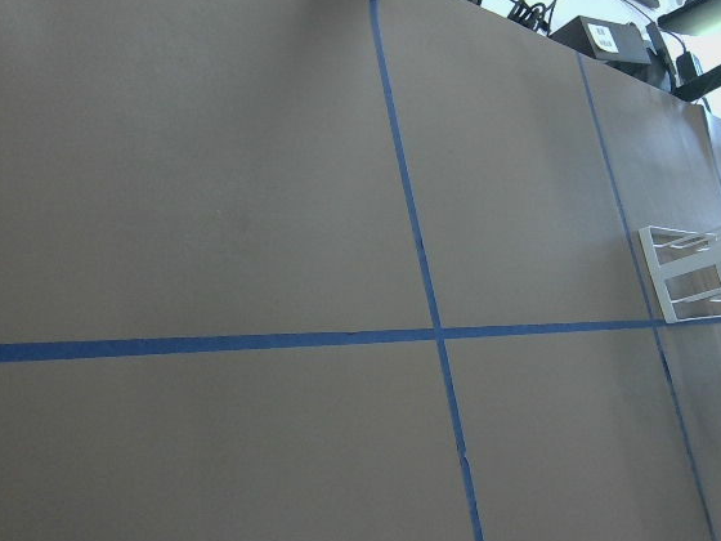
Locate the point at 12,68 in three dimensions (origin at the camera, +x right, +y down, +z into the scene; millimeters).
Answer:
(-210, -122, 358)

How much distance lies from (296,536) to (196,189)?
24.0 centimetres

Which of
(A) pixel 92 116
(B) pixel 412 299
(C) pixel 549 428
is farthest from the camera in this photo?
(C) pixel 549 428

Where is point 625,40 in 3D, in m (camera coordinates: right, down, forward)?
(0.479, -0.416, 1.107)

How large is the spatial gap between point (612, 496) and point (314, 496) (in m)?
0.357

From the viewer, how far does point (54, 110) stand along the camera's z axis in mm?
366

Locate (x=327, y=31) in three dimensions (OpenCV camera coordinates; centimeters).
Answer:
(-3.0, -21.6, 54.8)

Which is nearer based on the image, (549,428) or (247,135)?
(247,135)

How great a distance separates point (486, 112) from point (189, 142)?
1.215ft

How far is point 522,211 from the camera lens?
2.155 ft

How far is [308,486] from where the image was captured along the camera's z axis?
39.5cm

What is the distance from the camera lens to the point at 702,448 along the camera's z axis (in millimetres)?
747

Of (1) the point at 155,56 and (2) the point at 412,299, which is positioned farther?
(2) the point at 412,299

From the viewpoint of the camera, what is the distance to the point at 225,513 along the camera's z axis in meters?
0.355

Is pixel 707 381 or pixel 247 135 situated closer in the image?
pixel 247 135

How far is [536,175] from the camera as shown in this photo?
69.7cm

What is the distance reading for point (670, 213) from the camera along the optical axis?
90.4 centimetres

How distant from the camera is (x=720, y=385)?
0.834 m

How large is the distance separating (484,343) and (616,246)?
31.5 centimetres

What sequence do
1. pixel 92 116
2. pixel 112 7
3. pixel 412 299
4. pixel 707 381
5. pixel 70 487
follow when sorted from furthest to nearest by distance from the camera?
pixel 707 381 → pixel 412 299 → pixel 112 7 → pixel 92 116 → pixel 70 487

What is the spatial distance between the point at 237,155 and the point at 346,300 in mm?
137

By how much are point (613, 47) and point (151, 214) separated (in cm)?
95.2

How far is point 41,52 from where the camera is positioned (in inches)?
14.66
